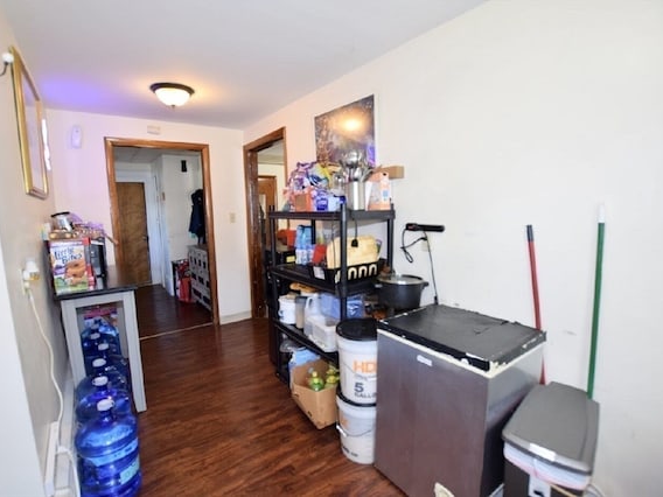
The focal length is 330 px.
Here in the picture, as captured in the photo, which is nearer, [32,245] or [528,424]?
[528,424]

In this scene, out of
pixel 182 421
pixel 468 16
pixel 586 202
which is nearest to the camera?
pixel 586 202

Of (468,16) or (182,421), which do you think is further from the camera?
(182,421)

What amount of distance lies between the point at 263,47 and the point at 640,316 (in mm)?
2100

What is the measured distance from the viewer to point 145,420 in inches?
78.9

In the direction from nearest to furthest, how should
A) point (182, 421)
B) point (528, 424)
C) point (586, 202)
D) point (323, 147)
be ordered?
point (528, 424) < point (586, 202) < point (182, 421) < point (323, 147)

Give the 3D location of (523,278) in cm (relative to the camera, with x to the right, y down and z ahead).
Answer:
(84, 13, 151)

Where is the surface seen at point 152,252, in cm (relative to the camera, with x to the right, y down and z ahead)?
(-318, 7, 570)

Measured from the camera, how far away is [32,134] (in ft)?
5.91

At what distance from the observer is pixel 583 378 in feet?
4.48

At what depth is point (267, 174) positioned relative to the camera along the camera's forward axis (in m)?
5.80

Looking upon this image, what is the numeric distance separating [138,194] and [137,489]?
514 cm

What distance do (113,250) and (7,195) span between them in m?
2.13

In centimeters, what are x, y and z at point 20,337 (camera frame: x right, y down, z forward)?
(-107, 31, 108)

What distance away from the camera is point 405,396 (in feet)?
4.74

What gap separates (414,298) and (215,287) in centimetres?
265

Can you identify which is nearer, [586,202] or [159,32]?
[586,202]

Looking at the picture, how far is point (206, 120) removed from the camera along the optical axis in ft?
10.8

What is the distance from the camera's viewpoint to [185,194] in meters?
5.29

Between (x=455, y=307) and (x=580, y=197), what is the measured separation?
2.45ft

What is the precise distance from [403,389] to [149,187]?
18.4ft

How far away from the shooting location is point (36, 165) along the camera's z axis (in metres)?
1.85

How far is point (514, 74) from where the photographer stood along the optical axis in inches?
57.8
